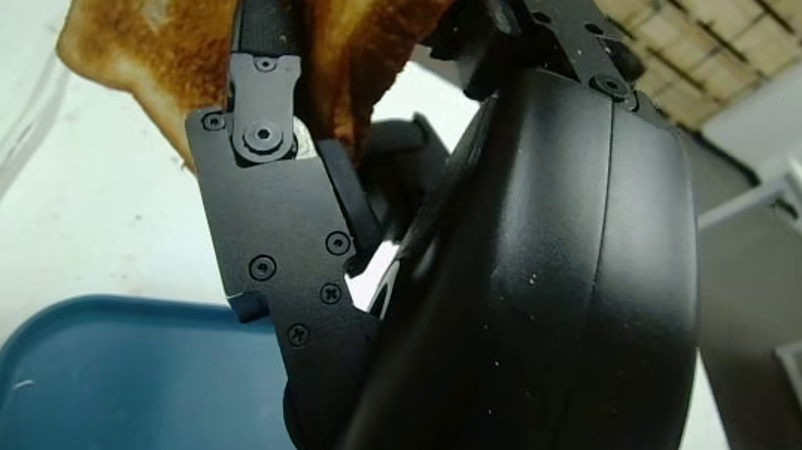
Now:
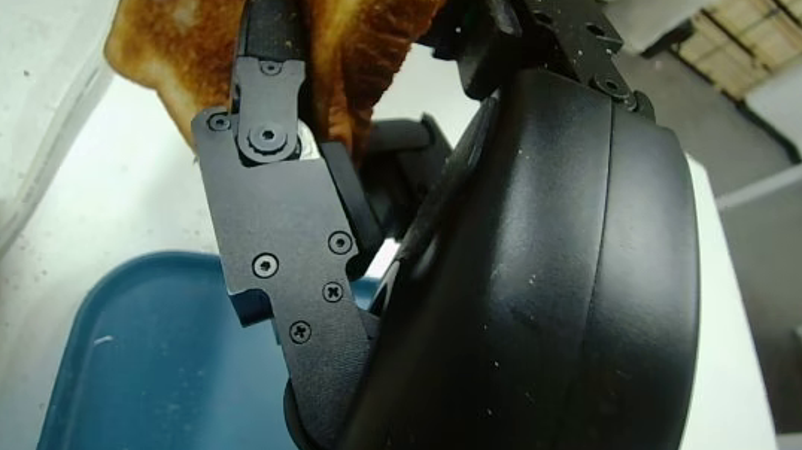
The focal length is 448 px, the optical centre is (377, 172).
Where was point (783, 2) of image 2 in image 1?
[725, 39]
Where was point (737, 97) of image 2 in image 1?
[693, 128]
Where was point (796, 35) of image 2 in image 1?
[741, 69]
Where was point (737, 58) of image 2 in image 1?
[688, 93]
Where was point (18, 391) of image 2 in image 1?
out of view
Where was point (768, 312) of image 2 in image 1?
[743, 333]
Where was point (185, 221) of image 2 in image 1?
[113, 265]
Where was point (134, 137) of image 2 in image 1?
[67, 187]
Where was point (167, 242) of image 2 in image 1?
[94, 286]
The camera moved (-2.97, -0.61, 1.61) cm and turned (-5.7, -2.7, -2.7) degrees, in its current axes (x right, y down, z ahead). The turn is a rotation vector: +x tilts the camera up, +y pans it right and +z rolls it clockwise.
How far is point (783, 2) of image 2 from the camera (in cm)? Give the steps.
Match in image 1: (725, 39)
Lens distortion: small
Without the rotation = (725, 39) rotated by (5.7, 2.7, 2.7) degrees = (781, 1)
Parallax in x = 781 - 783 = -2 px, too small to triangulate
Estimated depth: about 313.4 cm
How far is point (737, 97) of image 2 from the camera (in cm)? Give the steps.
Match in image 1: (693, 128)
Lens distortion: small
Without the rotation = (693, 128) rotated by (5.7, 2.7, 2.7) degrees = (733, 96)
Parallax in x = 733 - 737 = -4 px, too small to triangulate
Estimated depth: about 376.4 cm
